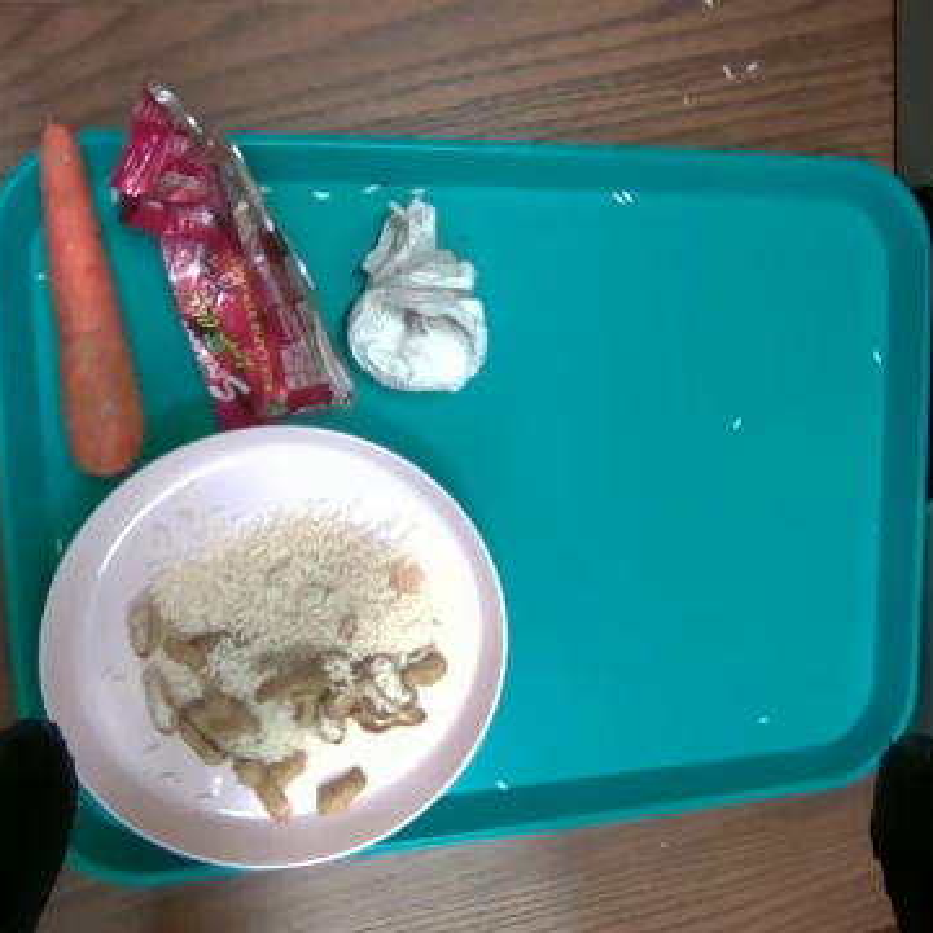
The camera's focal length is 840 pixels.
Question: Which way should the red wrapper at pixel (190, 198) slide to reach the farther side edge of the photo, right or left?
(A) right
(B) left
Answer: (A) right

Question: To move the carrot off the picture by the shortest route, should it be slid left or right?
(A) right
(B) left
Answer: (B) left

